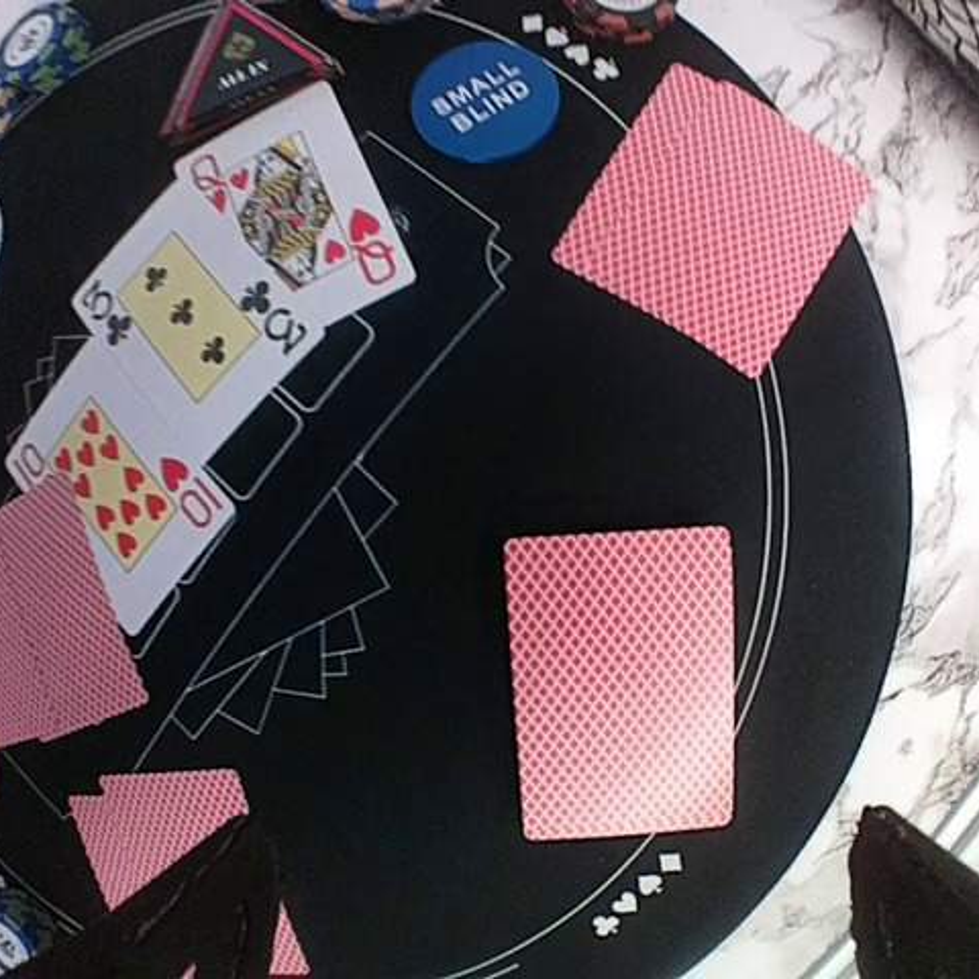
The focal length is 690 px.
the black triangle marker ahead of fingertips along the approach axis (mm): 183
the black triangle marker left-right offset from the gripper axis (mm; use signs: + is left): +114
